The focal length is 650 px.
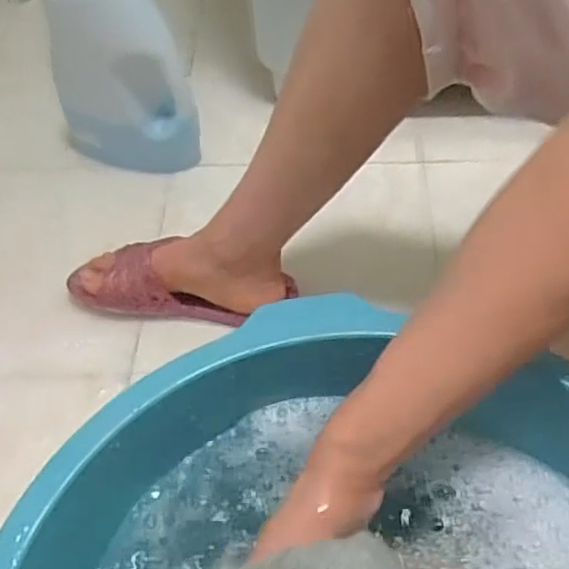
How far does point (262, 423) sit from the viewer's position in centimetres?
42.1

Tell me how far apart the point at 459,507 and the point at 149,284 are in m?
0.35

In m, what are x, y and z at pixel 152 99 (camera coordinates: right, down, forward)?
(-0.148, -0.204, 0.730)

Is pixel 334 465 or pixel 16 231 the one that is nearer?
pixel 334 465

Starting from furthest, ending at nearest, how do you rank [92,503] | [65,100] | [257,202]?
[65,100] → [257,202] → [92,503]

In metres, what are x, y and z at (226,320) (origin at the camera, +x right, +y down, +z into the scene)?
(-0.058, 0.037, 0.641)

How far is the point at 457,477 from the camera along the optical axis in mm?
416

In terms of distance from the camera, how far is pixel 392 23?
0.43m

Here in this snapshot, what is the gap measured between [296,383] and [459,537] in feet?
0.45

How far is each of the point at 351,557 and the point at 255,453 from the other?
0.20m

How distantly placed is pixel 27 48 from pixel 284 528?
932 millimetres

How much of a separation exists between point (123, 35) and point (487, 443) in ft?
1.72

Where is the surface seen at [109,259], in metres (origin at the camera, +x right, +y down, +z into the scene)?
(-0.180, -0.025, 0.657)

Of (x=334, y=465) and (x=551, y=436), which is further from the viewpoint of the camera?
(x=551, y=436)

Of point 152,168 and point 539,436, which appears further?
point 152,168

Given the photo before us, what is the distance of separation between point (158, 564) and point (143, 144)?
1.695 ft

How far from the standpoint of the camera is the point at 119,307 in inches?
25.23

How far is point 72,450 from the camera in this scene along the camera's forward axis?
1.148 feet

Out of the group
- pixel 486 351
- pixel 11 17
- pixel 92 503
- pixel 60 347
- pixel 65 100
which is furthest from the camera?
pixel 11 17

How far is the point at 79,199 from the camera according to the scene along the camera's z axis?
77.8 centimetres

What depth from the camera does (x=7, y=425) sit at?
1.871ft

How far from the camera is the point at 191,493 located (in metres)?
0.41

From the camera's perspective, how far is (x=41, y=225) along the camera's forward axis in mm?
766
